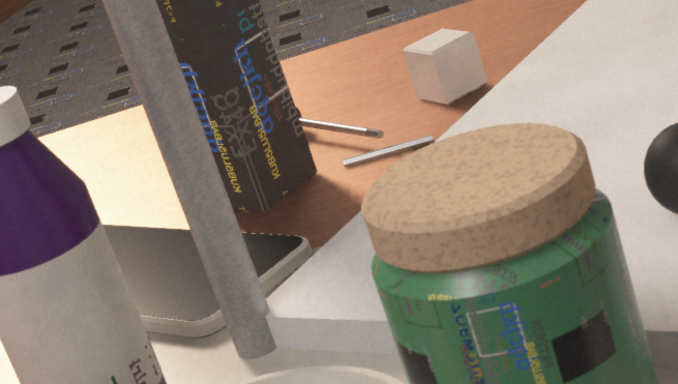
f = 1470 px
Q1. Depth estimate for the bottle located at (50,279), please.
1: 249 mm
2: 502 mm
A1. 2: 502 mm

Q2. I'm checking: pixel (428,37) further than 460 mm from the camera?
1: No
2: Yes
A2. 2: Yes

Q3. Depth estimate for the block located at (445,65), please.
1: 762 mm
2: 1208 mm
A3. 1: 762 mm

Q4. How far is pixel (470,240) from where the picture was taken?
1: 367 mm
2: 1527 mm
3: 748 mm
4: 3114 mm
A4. 1: 367 mm

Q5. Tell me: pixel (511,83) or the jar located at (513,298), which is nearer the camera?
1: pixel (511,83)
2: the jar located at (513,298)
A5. 2: the jar located at (513,298)

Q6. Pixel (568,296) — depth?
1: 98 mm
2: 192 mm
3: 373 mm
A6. 3: 373 mm

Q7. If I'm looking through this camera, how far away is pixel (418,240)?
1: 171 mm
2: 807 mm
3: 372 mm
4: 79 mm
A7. 3: 372 mm

